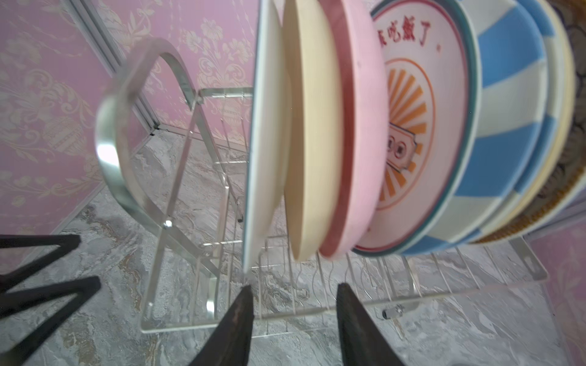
I'm trying to tell which is farther from the camera, the point at (x=357, y=186) or the point at (x=366, y=272). the point at (x=366, y=272)
Please report the distance between the lens and the point at (x=135, y=85). I need it in millimeters. 144 millimeters
Can you tell how far the point at (x=220, y=65) is from the camera? I need it in millimeters. 504 millimeters
